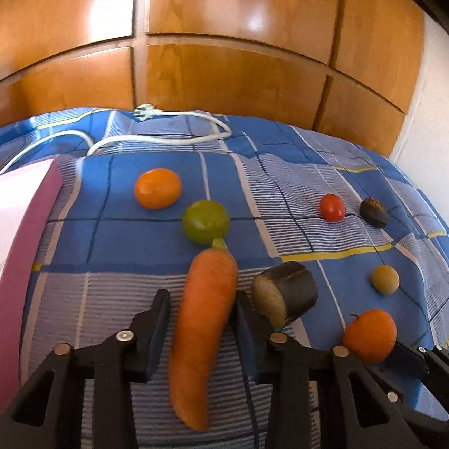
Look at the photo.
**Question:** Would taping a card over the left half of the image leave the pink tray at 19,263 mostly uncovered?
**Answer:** no

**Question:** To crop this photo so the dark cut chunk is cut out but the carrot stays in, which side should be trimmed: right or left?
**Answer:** right

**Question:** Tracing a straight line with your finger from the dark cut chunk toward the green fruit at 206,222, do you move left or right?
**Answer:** left

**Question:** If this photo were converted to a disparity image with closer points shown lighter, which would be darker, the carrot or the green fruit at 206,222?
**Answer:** the green fruit

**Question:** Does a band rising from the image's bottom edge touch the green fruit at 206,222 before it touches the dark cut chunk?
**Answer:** no

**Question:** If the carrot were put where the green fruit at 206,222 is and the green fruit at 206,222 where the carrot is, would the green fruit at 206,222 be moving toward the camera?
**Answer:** yes

